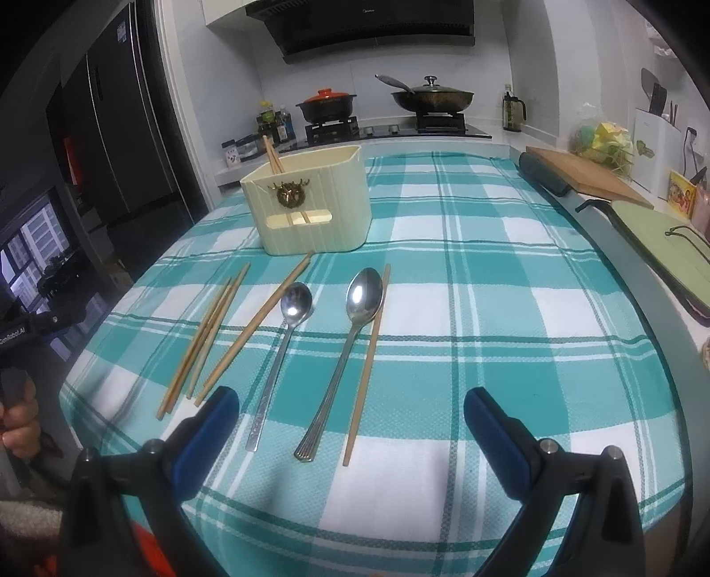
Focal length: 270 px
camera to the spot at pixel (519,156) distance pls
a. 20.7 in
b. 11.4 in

a.

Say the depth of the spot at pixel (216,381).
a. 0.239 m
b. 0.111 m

a.

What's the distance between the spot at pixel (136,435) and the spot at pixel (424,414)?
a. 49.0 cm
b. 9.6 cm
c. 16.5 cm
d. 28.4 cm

d.

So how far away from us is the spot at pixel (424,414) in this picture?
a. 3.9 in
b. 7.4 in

b.

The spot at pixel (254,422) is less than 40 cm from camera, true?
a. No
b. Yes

b.

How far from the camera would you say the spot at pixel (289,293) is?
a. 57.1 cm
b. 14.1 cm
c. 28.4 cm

c.

